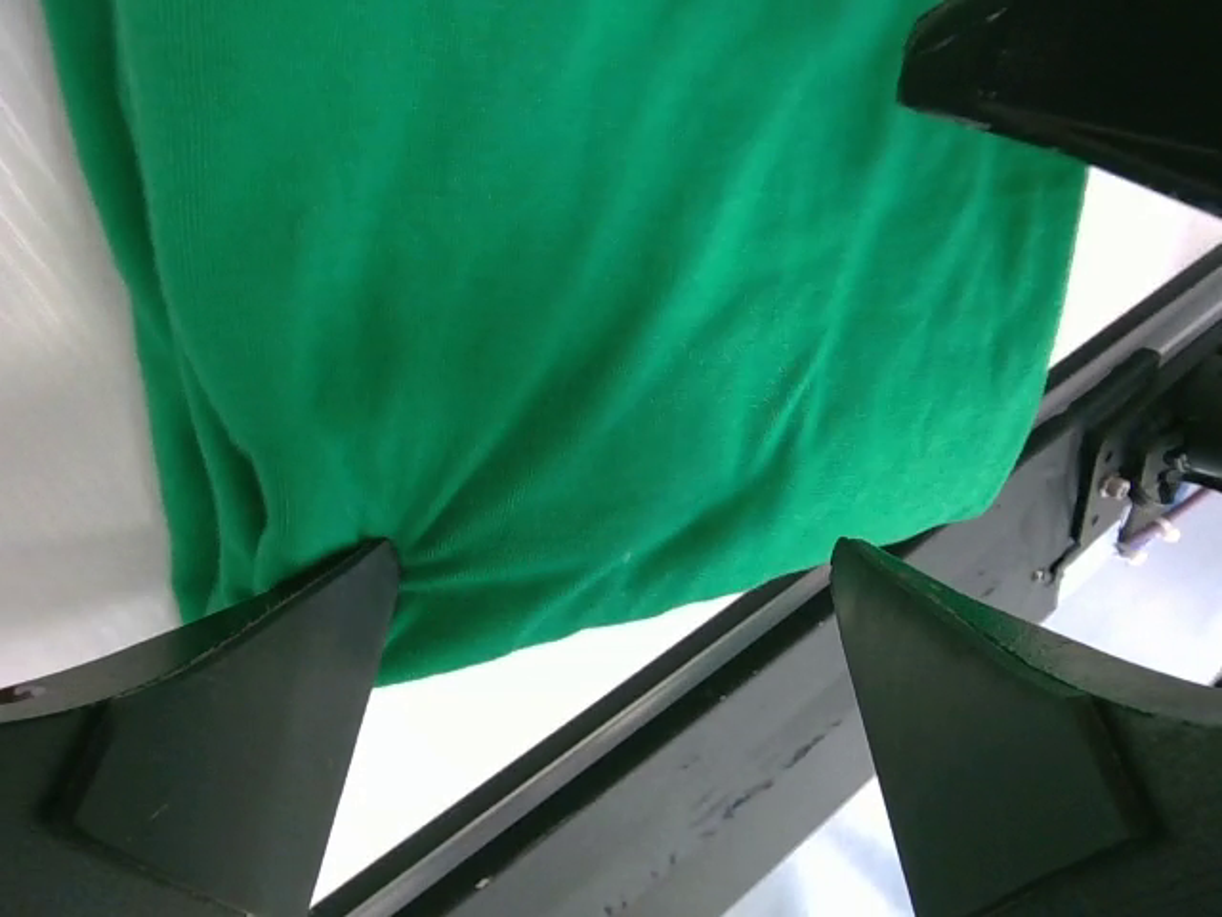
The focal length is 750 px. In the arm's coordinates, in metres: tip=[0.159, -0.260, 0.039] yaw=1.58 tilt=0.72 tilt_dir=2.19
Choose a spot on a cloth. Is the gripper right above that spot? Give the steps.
Cloth: pixel (604, 304)
Going straight down, the gripper lands at: (591, 543)
Offset right in the picture ~ 0.006 m
Offset up in the picture ~ 0.048 m
Picture right, in the arm's axes = (cos(yaw), sin(yaw)) = (cos(1.58), sin(1.58)) = (-0.009, 1.000)
Picture up, in the arm's axes = (-sin(yaw), cos(yaw)) = (-1.000, -0.009)
Move = offset right * picture right + offset up * picture up = 0.006 * (-0.009, 1.000) + 0.048 * (-1.000, -0.009) = (-0.048, 0.006) m
Target = tip + move = (0.159, -0.260) + (-0.048, 0.006) = (0.111, -0.254) m
Distance to move = sqrt((-0.048)**2 + 0.006**2) = 0.048 m
Lined up (within 0.02 m)? 0.048 >= 0.02, so no
